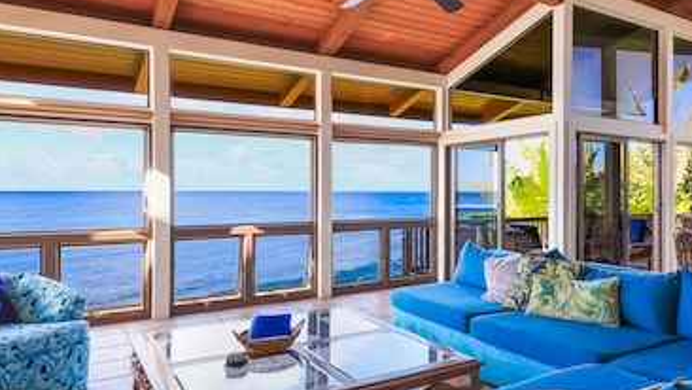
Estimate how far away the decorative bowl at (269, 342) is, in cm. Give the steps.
Endpoints: (233, 334), (304, 322)
True size ≈ 38.7 cm
Apparent size = sqrt((304 - 233)^2 + (334 - 322)^2) = 72 px
Focal length ≈ 520 px
Depth = focal length * true size / apparent size = 520 * 38.7 / 72 = 279.5 cm
